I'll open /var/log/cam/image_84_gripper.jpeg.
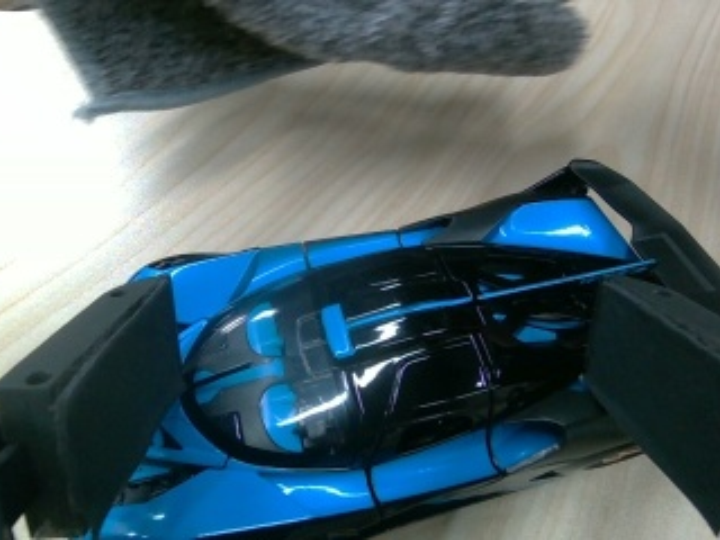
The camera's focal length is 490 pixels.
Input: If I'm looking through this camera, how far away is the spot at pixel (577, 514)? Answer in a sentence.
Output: The distance from the camera to the spot at pixel (577, 514) is 112 mm.
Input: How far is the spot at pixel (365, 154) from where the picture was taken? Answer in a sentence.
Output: The distance from the camera to the spot at pixel (365, 154) is 176 mm.
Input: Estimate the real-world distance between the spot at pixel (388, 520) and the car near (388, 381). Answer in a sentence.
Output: A straight line from the spot at pixel (388, 520) to the car near (388, 381) would be 28 mm long.
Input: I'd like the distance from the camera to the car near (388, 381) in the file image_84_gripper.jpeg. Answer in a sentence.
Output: Looking through the camera, the car near (388, 381) in the file image_84_gripper.jpeg is about 94 mm away.
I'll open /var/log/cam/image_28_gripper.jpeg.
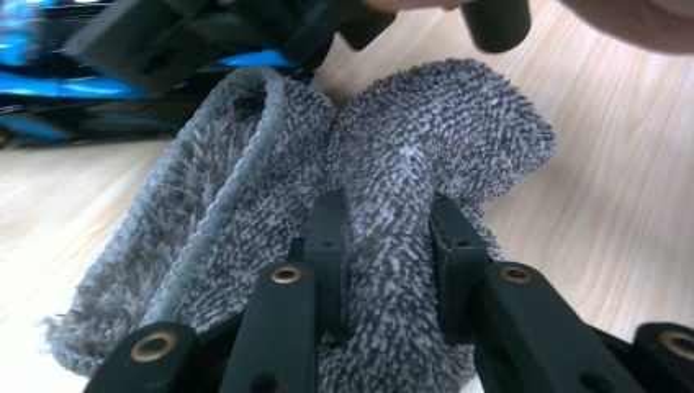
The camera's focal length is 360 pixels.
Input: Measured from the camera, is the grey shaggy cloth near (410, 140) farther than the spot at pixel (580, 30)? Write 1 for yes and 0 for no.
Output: 0
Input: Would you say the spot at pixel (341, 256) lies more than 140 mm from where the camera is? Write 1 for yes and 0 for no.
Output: 0
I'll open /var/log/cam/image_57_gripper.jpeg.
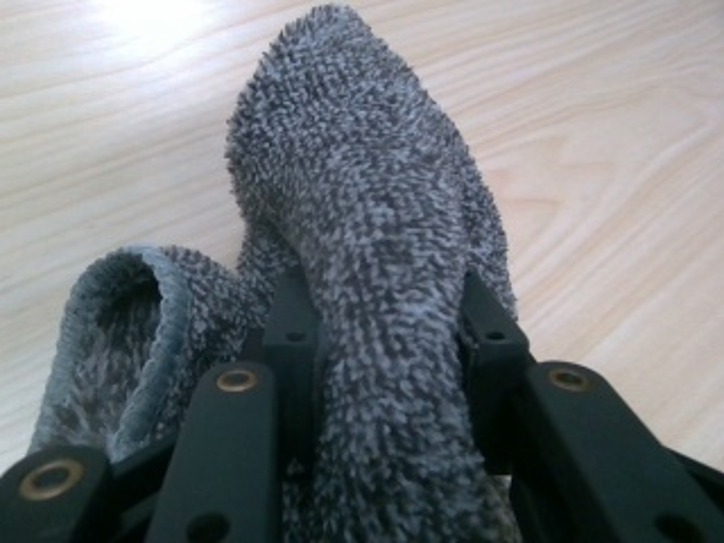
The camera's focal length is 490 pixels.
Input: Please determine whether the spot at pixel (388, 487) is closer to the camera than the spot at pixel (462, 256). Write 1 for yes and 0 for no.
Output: 1
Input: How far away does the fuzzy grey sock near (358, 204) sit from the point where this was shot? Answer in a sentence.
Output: The camera is separated from the fuzzy grey sock near (358, 204) by 82 mm.
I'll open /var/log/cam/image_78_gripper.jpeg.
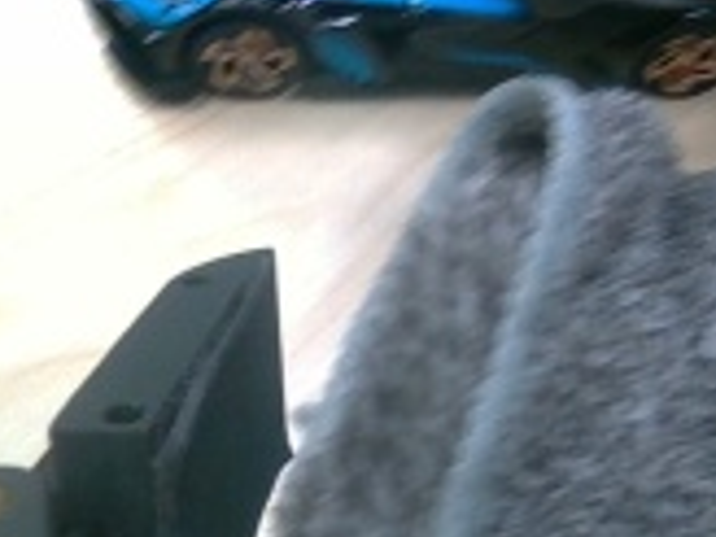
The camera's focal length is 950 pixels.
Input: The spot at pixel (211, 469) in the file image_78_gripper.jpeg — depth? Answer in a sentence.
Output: The distance from the camera to the spot at pixel (211, 469) in the file image_78_gripper.jpeg is 79 mm.
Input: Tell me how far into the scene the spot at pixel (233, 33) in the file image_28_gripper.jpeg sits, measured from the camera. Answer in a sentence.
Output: The distance from the camera to the spot at pixel (233, 33) in the file image_28_gripper.jpeg is 83 mm.
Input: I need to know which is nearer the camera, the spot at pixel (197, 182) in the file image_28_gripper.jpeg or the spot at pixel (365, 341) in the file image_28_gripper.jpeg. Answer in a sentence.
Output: In the comparison between the spot at pixel (197, 182) in the file image_28_gripper.jpeg and the spot at pixel (365, 341) in the file image_28_gripper.jpeg, the closer to the camera is the spot at pixel (365, 341) in the file image_28_gripper.jpeg.
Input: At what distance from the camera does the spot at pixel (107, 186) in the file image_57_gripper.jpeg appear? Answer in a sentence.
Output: The spot at pixel (107, 186) in the file image_57_gripper.jpeg lies at roughly 148 mm from the camera.
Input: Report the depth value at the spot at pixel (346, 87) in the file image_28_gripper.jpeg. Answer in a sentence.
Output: The spot at pixel (346, 87) in the file image_28_gripper.jpeg is at a depth of 163 mm.
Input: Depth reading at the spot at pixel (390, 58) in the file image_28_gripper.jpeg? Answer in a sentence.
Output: The z-distance from the camera to the spot at pixel (390, 58) in the file image_28_gripper.jpeg is 178 mm.
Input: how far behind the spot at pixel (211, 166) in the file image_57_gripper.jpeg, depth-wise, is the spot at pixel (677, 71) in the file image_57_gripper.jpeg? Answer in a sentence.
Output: The extra depth of the spot at pixel (677, 71) in the file image_57_gripper.jpeg over the spot at pixel (211, 166) in the file image_57_gripper.jpeg is 99 mm.
